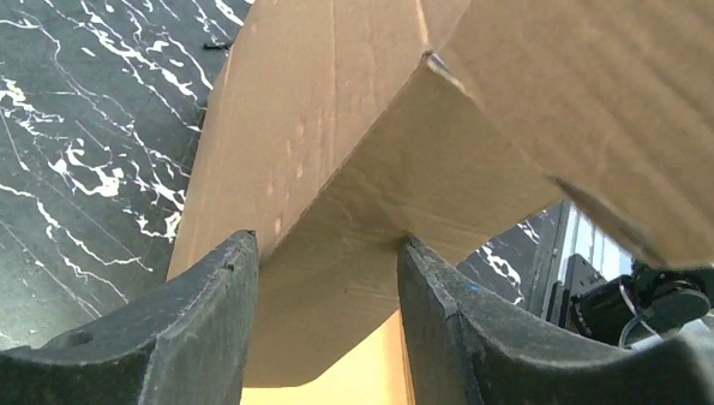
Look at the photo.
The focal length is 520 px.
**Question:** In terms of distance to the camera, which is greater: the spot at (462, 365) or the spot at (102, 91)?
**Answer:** The spot at (102, 91) is further away.

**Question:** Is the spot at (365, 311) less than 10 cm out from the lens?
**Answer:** no

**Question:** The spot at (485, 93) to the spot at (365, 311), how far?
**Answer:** ~9.7 cm

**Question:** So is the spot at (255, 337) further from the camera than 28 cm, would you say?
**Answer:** no

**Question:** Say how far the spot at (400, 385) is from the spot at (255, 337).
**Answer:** About 20.4 cm.

